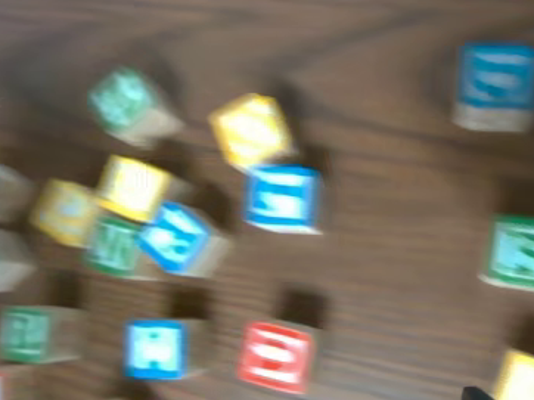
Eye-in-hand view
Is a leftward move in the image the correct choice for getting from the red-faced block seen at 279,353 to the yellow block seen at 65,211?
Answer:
Yes
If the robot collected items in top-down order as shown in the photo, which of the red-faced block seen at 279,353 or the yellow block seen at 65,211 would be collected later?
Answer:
The red-faced block
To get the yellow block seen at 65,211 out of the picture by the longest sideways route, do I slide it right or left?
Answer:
Right
